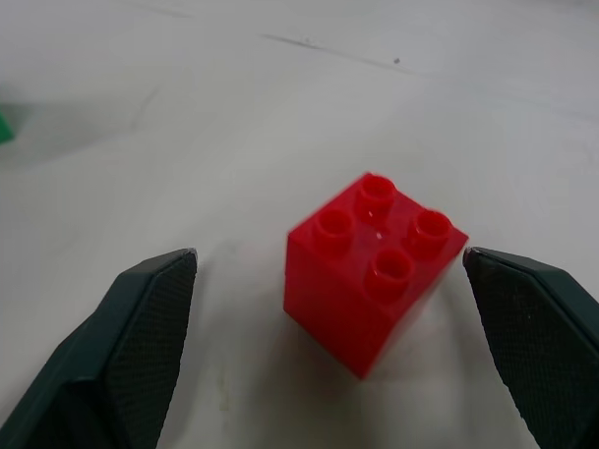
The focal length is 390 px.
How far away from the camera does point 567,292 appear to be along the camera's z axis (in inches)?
2.76

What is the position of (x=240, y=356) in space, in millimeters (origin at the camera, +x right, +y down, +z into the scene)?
(-15, 34, 99)

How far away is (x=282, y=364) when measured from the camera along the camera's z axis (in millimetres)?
99

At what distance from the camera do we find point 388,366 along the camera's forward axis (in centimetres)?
10.0

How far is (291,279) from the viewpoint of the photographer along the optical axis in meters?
0.10

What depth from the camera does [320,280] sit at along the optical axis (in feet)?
0.28

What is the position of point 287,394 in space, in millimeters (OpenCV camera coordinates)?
(-3, 41, 94)

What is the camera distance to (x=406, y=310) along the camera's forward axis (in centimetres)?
7.7

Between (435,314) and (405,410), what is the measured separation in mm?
28

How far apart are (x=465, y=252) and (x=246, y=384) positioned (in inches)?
2.54

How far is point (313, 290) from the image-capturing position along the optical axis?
91mm

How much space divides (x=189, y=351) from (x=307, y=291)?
0.04 meters

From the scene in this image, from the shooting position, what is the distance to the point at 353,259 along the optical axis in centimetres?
8.3

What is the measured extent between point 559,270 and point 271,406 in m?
0.07

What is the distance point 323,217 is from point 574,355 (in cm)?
5.1

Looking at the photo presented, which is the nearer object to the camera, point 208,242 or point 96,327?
point 96,327

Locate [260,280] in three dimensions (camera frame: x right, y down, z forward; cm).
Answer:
(-1.1, 1.6, 11.3)

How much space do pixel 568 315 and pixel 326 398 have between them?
55 millimetres

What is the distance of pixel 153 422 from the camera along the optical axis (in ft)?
0.23

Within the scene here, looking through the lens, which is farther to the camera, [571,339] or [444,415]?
[444,415]
